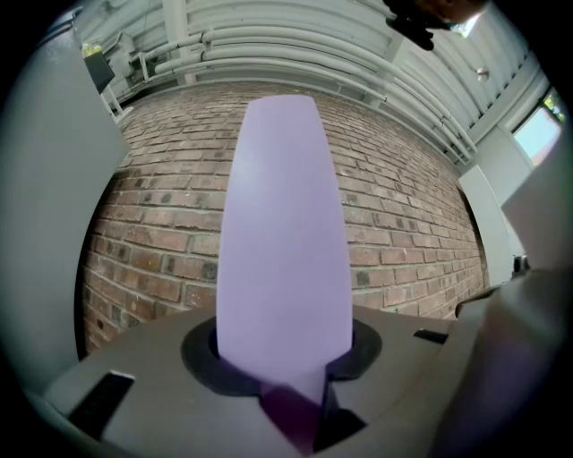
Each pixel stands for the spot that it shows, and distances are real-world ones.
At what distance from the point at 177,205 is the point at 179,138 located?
352mm

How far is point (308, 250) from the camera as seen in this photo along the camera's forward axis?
0.07 m

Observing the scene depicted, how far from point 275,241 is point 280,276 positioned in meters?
0.02

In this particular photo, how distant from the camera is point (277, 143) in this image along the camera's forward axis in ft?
0.27

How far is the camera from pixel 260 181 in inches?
2.86

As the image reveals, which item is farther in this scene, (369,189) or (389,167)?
(389,167)

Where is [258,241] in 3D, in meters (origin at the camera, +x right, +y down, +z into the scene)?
(-0.013, 0.006, 0.064)

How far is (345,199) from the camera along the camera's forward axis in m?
0.39

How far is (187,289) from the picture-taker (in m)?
0.24

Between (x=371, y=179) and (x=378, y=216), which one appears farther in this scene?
(x=371, y=179)

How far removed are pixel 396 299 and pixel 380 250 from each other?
0.506 ft

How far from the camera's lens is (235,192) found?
0.07 meters

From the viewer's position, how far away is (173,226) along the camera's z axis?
286 mm

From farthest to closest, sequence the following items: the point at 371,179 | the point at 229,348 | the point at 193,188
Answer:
the point at 371,179, the point at 193,188, the point at 229,348

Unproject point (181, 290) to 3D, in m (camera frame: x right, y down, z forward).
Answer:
(-0.230, 0.137, 0.239)

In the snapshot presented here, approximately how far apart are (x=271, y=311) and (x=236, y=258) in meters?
0.03

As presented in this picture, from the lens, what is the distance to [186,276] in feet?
0.83
